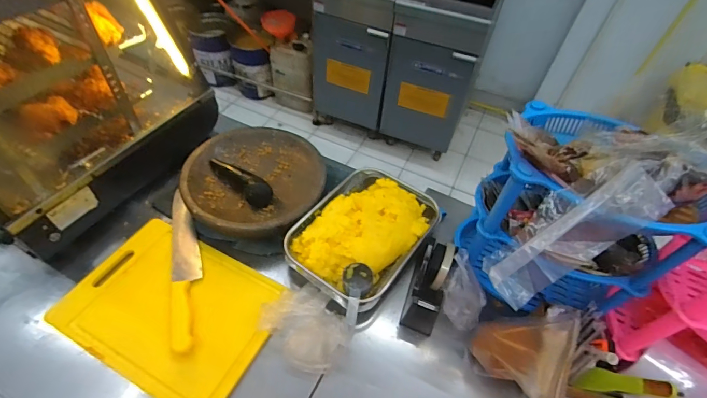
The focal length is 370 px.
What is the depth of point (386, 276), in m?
0.71
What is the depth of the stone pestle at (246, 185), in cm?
77.5
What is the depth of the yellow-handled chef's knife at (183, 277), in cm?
69.0
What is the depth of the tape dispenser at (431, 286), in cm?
65.9
